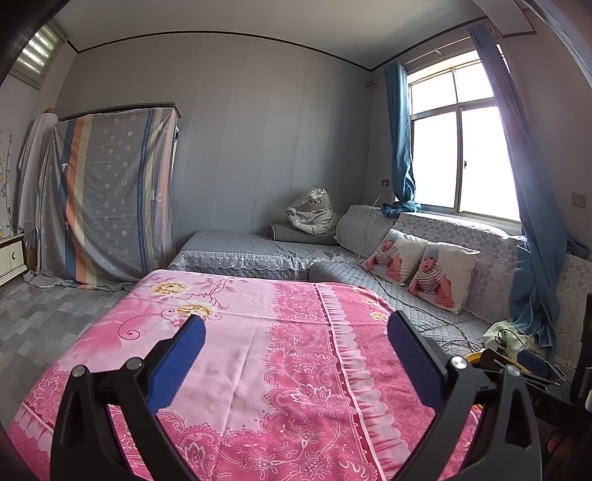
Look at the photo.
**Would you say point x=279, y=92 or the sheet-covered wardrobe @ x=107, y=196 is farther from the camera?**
Point x=279, y=92.

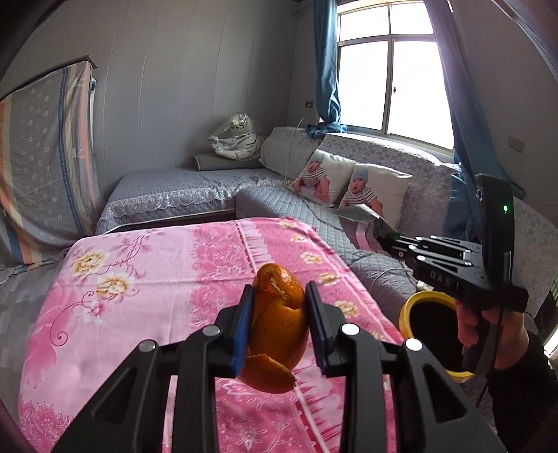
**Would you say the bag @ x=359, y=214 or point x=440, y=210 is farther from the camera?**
Point x=440, y=210.

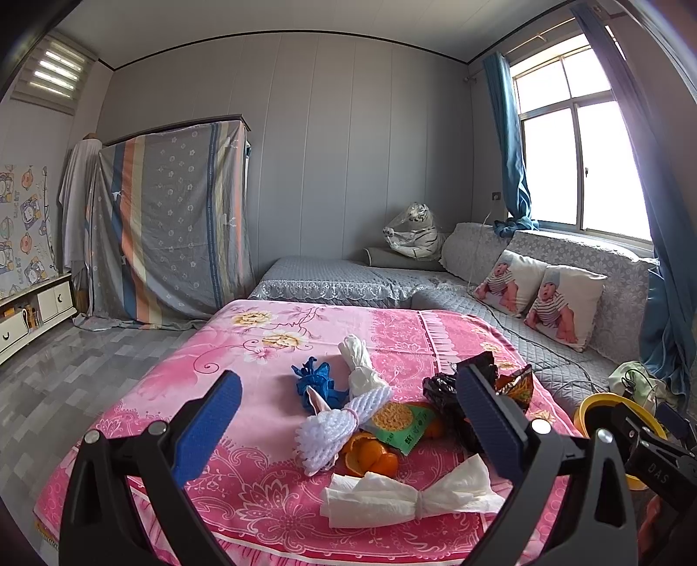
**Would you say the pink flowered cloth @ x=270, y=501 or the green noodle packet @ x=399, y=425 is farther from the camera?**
The green noodle packet.

